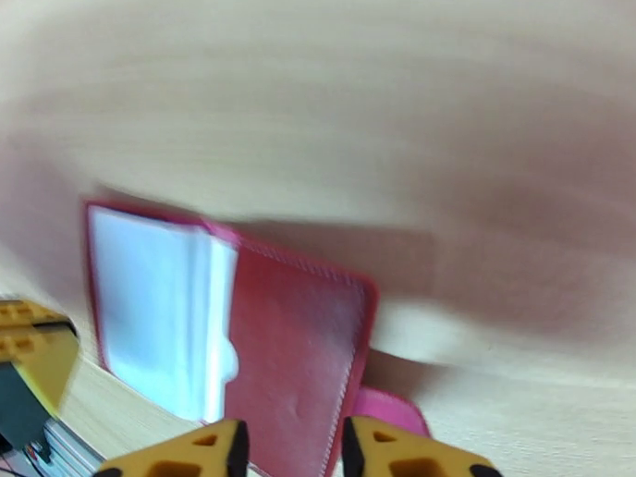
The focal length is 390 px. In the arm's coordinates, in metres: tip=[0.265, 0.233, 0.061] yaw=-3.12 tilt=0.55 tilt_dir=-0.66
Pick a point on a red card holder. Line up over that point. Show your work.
Red card holder: at (301, 311)
Spot straight below the gripper: (346, 375)
Gap right in the image: about -0.018 m
Gap up in the image: about 0.018 m
Image right, in the arm's axes = (cos(yaw), sin(yaw)) = (cos(-3.12), sin(-3.12)) = (-1.000, -0.022)
Image up, in the arm's axes = (-sin(yaw), cos(yaw)) = (0.022, -1.000)
Move = gap right * image right + gap up * image up = -0.018 * (-1.000, -0.022) + 0.018 * (0.022, -1.000) = (0.018, -0.018) m
Goal = tip + move = (0.265, 0.233) + (0.018, -0.018) = (0.283, 0.215) m
Length of the move = sqrt(0.018^2 + (-0.018)^2) = 0.025 m
Lined up already (within 0.02 m)? 0.025 >= 0.02, so no
